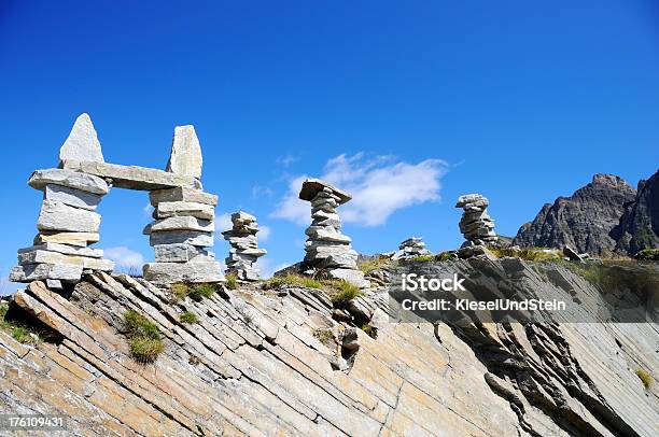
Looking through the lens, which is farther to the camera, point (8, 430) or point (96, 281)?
point (96, 281)

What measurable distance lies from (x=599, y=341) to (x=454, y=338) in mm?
7440

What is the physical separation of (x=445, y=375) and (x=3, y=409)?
10382 mm

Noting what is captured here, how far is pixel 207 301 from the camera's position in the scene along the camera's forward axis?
10227mm

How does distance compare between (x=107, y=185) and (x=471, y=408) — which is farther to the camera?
(x=471, y=408)

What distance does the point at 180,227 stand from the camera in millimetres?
10508

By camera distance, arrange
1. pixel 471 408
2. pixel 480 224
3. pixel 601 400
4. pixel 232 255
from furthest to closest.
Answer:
1. pixel 480 224
2. pixel 232 255
3. pixel 601 400
4. pixel 471 408

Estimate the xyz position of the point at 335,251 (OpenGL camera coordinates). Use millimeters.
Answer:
(219, -1215, -16250)

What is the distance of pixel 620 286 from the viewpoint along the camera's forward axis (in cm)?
2133

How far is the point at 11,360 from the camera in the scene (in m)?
6.84

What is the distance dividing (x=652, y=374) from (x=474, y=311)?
902 centimetres

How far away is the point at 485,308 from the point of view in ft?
52.0

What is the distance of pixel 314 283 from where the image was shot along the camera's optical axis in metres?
13.9

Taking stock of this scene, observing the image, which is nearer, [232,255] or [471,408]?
[471,408]

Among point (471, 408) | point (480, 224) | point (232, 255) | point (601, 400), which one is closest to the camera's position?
point (471, 408)

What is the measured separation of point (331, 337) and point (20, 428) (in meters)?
7.04

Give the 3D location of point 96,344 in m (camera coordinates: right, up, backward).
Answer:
(-4.21, -2.28, -7.93)

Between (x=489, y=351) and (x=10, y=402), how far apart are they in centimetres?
1330

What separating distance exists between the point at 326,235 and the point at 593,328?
11.9 meters

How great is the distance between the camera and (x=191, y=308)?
976 centimetres

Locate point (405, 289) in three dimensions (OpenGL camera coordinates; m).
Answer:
(2.72, -2.52, -15.72)

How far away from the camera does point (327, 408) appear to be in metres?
9.51

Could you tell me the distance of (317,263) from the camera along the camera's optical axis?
1642 cm
